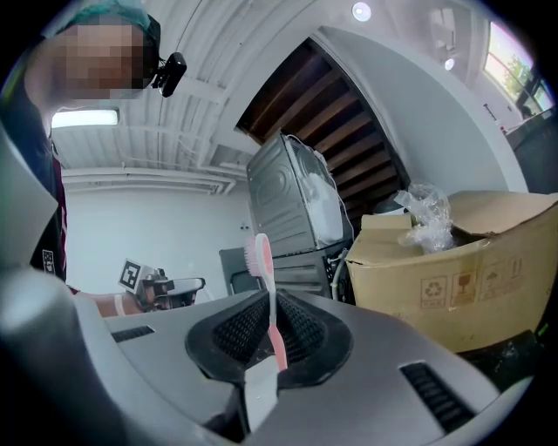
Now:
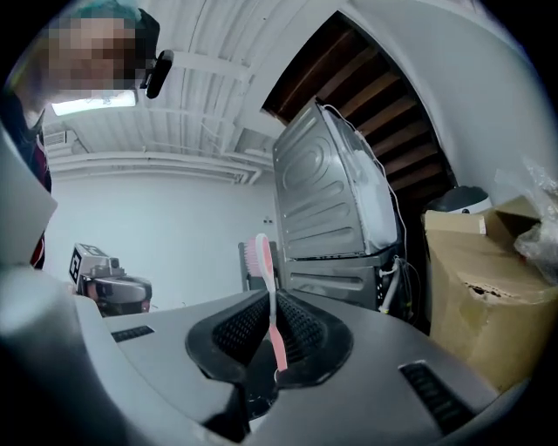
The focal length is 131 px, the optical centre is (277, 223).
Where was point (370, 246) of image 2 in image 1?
[319, 244]
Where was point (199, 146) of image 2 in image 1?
[175, 161]
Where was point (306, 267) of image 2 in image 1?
[281, 263]
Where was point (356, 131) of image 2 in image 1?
[314, 152]
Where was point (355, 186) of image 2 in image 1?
[307, 203]
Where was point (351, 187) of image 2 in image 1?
[305, 204]
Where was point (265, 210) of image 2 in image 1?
[241, 217]
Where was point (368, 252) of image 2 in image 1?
[318, 247]
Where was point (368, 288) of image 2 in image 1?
[321, 271]
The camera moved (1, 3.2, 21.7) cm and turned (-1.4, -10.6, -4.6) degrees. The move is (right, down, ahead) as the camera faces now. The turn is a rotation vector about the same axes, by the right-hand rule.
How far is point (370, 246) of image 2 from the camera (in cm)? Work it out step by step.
Same point in image 1: (319, 244)
Lens distortion: too large to triangulate
Depth by eye ≈ 40.0 cm
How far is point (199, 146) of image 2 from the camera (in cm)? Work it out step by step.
Same point in image 1: (175, 161)
Lens distortion: too large to triangulate
Depth by eye ≈ 175.9 cm
